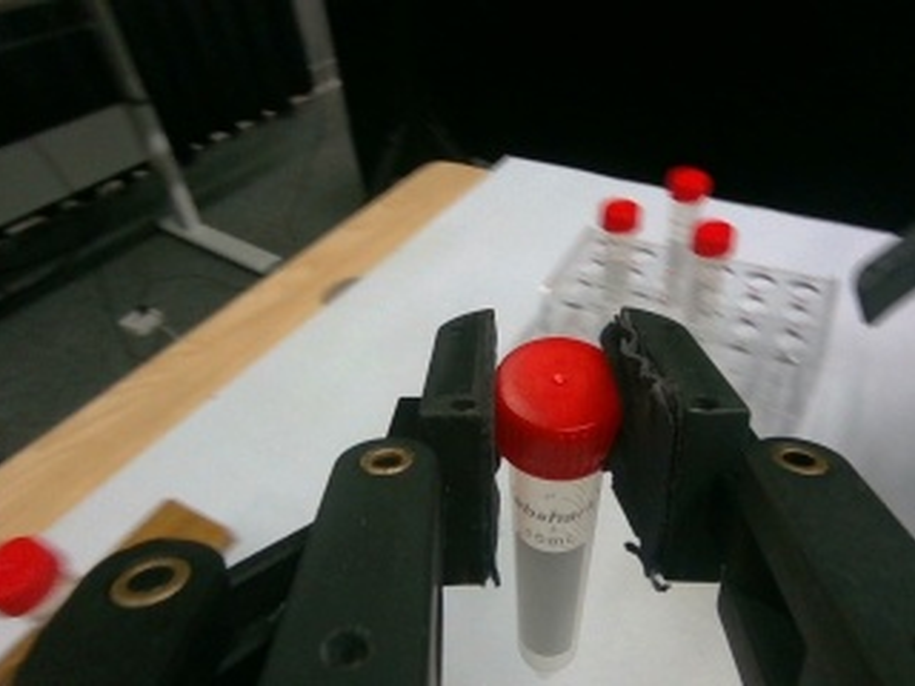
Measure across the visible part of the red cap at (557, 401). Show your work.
Actual size ≈ 2.0 cm
Endpoints: (557, 338), (557, 478)
Apparent size = 478 − 338 = 140 px
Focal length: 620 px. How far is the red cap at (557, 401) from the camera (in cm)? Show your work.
Depth = focal length × actual size / apparent size = 620 × 2.0 / 140 = 8.9 cm
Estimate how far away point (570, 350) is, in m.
0.090
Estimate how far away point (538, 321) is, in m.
0.459
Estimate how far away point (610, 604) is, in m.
0.295
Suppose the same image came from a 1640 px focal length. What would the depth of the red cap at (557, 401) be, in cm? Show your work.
Depth = focal length × actual size / apparent size = 1640 × 2.0 / 140 = 23.4 cm
